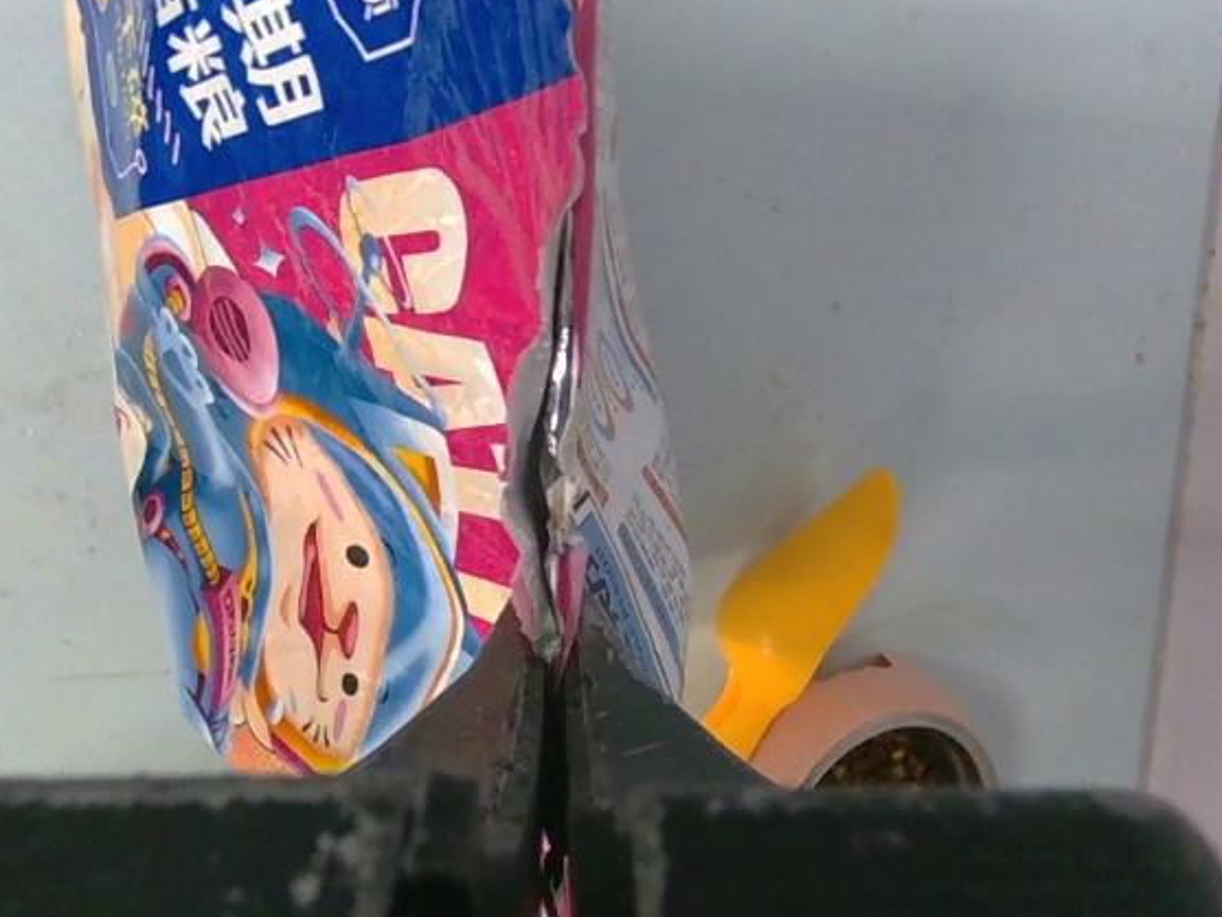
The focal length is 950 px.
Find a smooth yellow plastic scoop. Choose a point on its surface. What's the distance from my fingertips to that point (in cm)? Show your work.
Where the fingertips would meet: at (551, 608), depth ≈ 14.9 cm
Smooth yellow plastic scoop: at (797, 593), depth ≈ 43.2 cm
Ahead = object depth − fingertip depth = 43.2 − 14.9 = 28.3 cm
Right of the fingertips ≈ 11.1 cm
Down from the fingertips ≈ 2.7 cm
Distance = √(ahead² + right² + down²) = √(28.3² + 11.1² + 2.7²) = 30.5 cm
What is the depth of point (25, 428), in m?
0.357
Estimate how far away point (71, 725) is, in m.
0.381
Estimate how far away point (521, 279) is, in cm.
12.7
